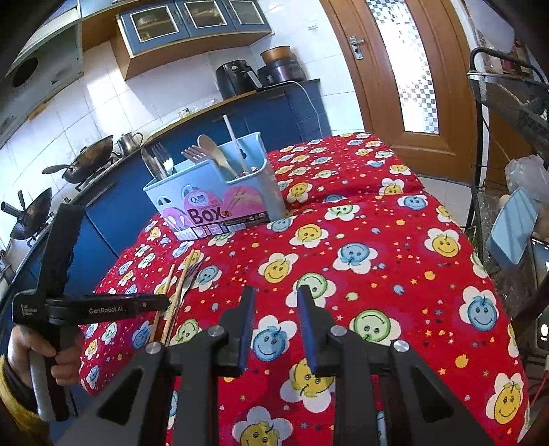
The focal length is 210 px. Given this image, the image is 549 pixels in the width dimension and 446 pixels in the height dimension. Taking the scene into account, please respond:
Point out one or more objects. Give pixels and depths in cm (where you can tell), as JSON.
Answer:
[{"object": "wooden door", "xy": [395, 69]}, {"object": "box", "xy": [213, 192], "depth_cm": 25.3}, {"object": "chopsticks", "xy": [184, 274], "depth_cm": 23.3}, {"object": "metal rack", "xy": [508, 103]}]

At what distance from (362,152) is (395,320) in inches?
13.22

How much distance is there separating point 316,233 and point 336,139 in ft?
1.145

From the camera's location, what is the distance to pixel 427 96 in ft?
2.643

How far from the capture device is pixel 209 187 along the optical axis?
24.8 cm

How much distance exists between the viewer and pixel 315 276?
0.176 m

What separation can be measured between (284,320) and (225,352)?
0.089 m

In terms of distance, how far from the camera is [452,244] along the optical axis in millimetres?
140

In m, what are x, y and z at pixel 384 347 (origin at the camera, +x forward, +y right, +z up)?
(0.069, 0.045, -0.044)

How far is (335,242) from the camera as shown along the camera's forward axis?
0.653ft

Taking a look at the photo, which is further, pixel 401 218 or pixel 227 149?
pixel 227 149

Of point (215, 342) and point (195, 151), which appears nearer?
point (215, 342)

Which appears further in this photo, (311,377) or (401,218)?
(401,218)

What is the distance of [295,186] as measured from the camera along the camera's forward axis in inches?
12.51

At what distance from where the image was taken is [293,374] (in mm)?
117

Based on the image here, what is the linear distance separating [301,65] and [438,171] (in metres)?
1.259

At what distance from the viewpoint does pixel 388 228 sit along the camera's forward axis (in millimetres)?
187

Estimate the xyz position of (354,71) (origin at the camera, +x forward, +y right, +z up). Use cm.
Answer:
(99.4, 52.8, 111.2)
